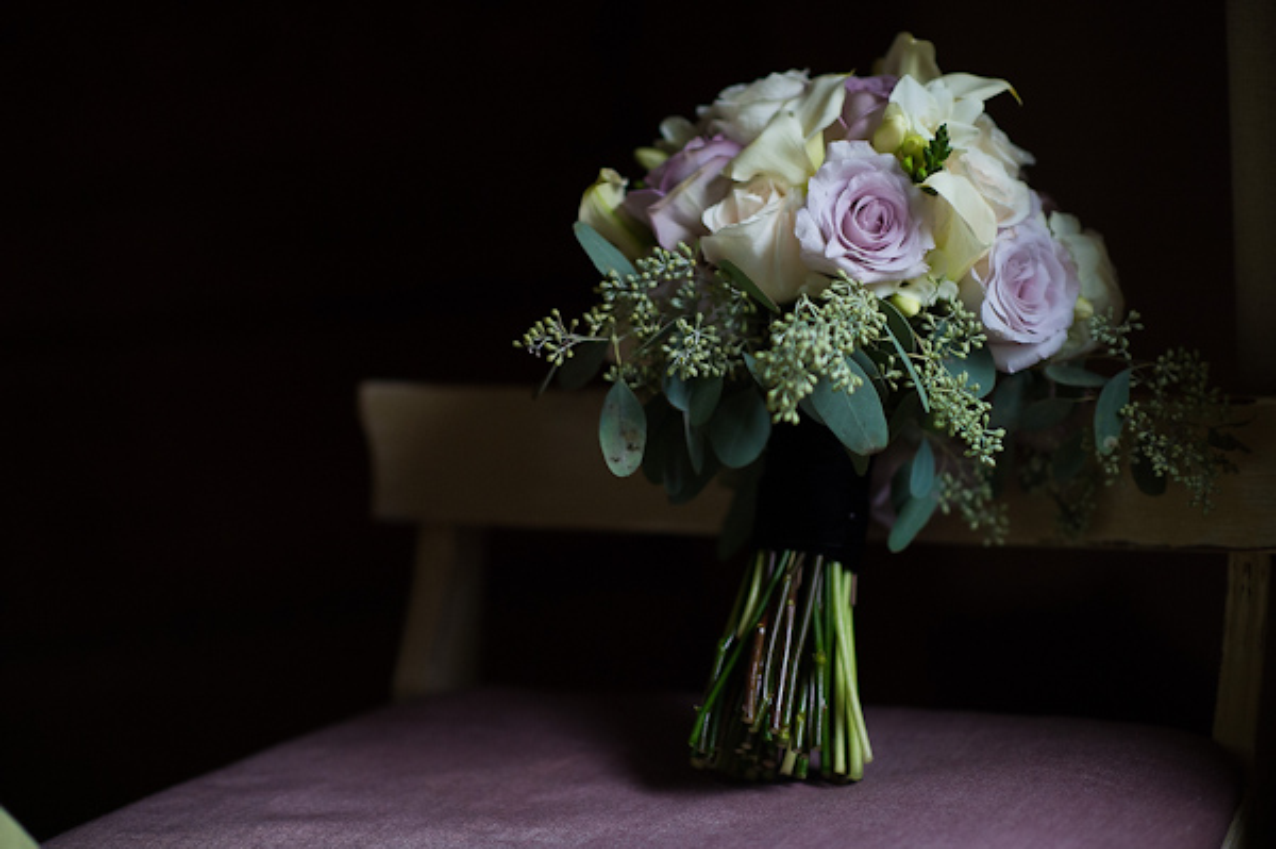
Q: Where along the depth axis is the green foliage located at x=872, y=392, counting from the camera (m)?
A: The green foliage located at x=872, y=392 sits about 0.735 m away.
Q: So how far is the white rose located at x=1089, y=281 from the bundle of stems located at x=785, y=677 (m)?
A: Approximately 0.227 m.
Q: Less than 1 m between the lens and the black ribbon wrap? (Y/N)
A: Y
